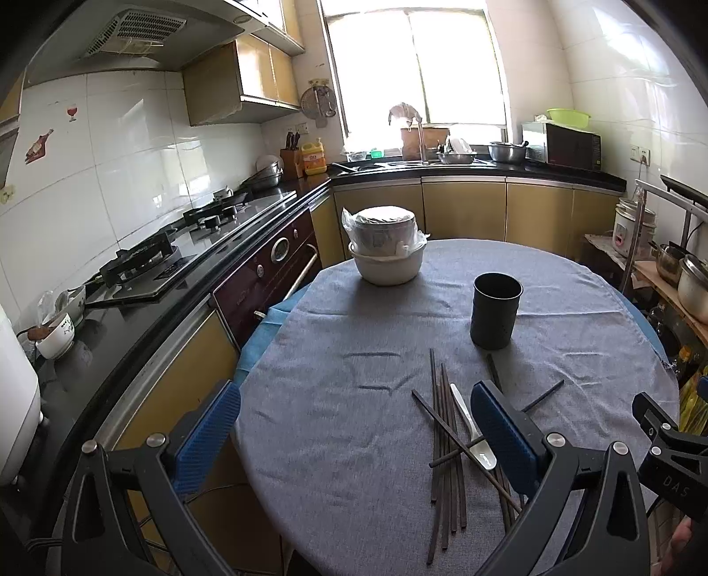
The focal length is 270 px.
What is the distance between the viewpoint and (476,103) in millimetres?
1319

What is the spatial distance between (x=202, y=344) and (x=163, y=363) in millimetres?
90

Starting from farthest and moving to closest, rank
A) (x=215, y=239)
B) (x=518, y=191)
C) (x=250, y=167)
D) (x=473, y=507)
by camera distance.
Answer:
(x=250, y=167) > (x=518, y=191) > (x=215, y=239) > (x=473, y=507)

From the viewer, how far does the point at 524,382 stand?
1.107 ft

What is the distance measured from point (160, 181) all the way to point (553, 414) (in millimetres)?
1364

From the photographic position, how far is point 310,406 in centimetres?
37.5

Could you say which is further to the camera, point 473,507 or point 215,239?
point 215,239

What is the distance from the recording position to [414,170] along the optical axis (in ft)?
3.70

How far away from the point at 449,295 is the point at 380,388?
277 millimetres

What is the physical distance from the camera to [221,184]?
1212 millimetres

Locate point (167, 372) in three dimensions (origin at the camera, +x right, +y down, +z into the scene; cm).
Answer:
(-28.4, 10.4, 33.3)

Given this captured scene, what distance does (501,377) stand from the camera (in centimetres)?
35.5

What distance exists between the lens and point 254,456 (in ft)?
1.01

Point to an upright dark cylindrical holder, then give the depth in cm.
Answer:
(495,310), 36.6 cm

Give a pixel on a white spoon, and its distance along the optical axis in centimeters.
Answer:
(483,455), 26.4 centimeters

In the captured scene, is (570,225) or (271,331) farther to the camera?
(570,225)

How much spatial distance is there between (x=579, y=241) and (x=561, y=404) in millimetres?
1360

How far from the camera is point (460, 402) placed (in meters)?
0.34

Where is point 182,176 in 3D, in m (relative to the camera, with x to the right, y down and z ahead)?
(-0.767, -0.570, 0.939)
